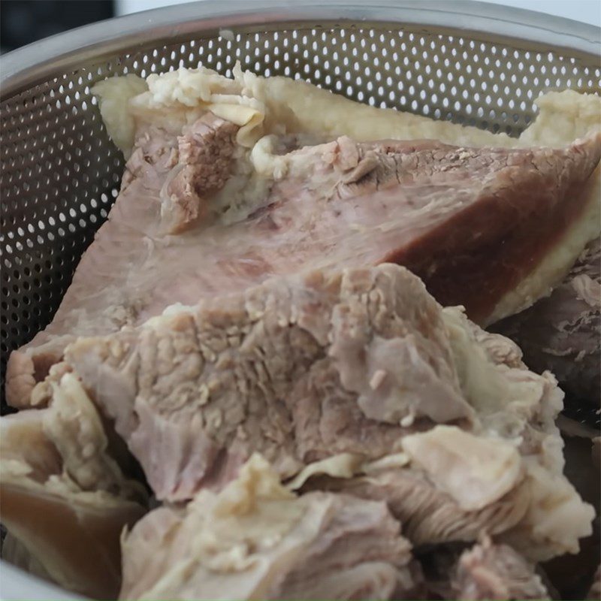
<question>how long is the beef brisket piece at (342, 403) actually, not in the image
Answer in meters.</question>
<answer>0.14 meters</answer>
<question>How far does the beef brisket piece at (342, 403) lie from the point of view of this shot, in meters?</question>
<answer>0.32 meters</answer>
